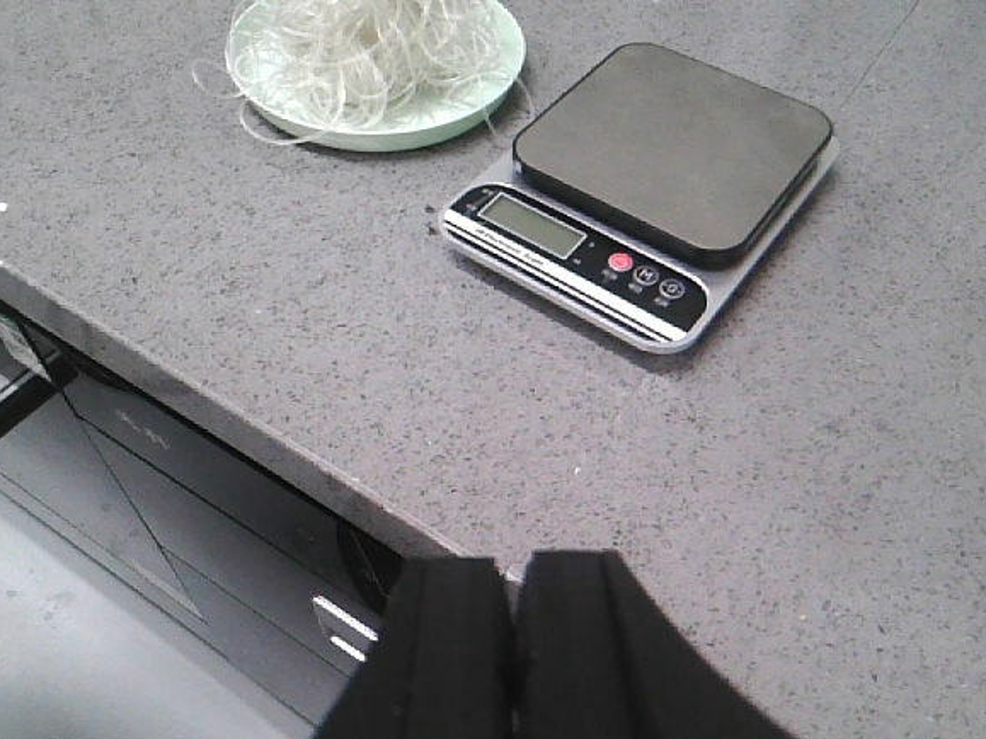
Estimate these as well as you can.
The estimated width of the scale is 142 mm.
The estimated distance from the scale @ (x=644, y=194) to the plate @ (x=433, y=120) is 147 mm.
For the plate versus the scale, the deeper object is the plate.
